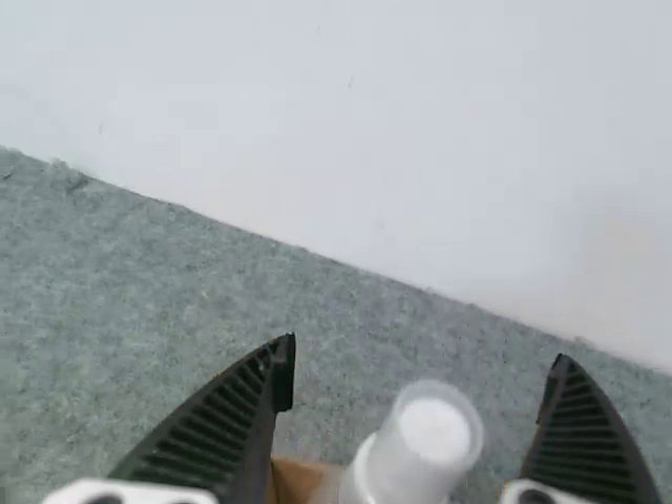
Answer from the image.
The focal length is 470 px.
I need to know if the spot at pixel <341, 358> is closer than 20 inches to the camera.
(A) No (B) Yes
(B)
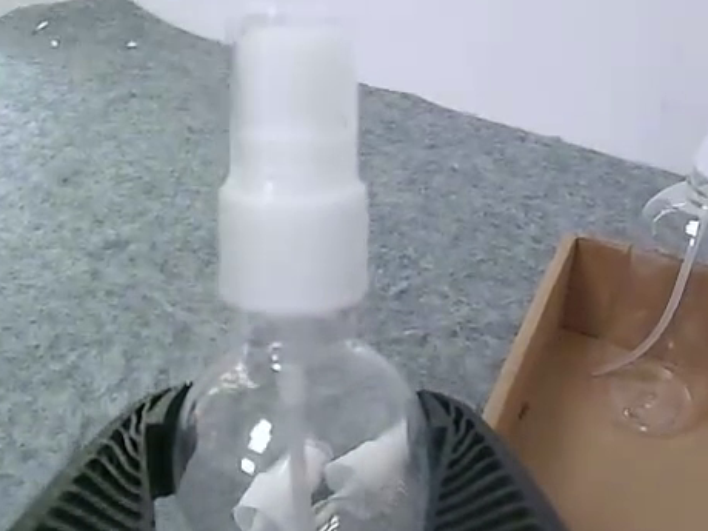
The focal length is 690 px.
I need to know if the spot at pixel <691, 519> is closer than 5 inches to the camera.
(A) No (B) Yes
(A)
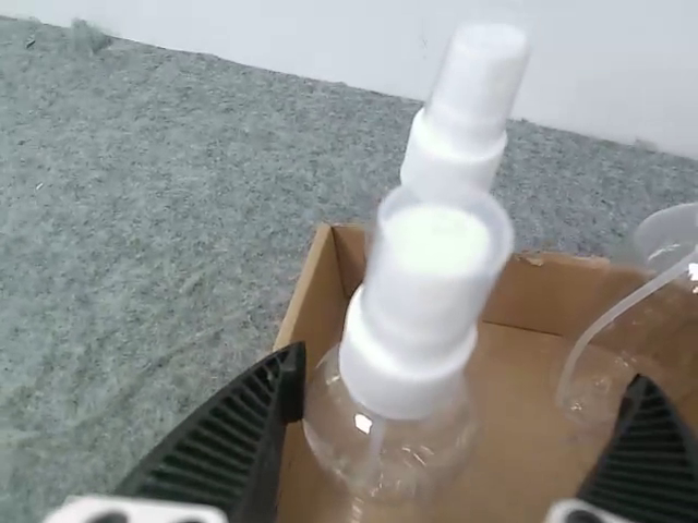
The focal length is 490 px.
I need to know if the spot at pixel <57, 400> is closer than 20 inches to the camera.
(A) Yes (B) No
(A)
